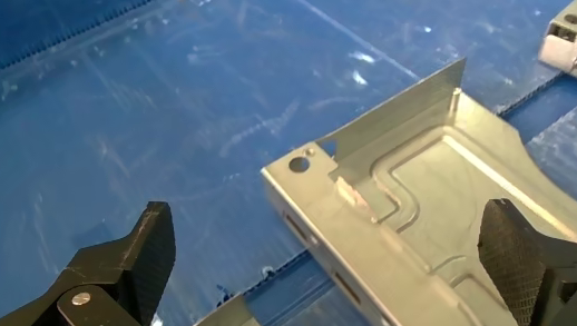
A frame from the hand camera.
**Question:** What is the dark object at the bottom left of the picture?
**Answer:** It is one of the gripper's fingers, black with a screw in it.

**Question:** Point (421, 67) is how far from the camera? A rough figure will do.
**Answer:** 258mm

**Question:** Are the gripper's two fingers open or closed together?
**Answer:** The gripper's fingers are open, with a wide gap between them.

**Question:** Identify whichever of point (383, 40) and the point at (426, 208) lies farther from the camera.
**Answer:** Point (383, 40)

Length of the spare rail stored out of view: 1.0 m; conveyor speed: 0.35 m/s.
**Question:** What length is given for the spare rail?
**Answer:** 1.0 m

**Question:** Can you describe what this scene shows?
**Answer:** A thin, bent sheet metal part with raised edges and a round hole lies on a scuffed blue surface. Two dark gripper fingers come into view at the bottom left and right, and part of another metal piece shows at the top right corner.

